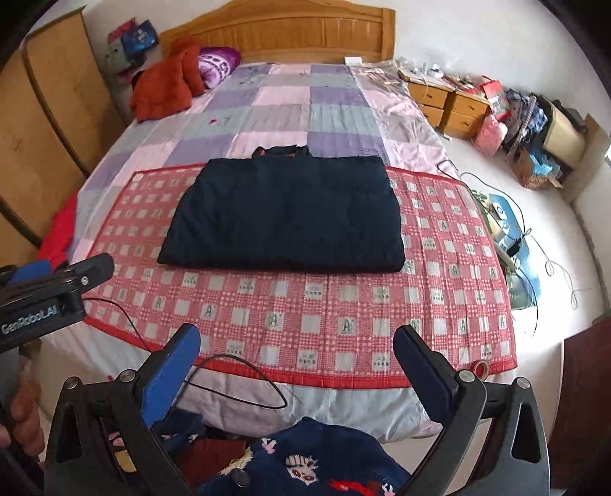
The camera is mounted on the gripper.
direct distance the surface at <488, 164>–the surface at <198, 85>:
2534 mm
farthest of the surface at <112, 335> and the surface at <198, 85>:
The surface at <198, 85>
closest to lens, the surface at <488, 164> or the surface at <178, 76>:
The surface at <178, 76>
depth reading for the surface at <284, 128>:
927 mm
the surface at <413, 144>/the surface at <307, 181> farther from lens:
The surface at <413, 144>
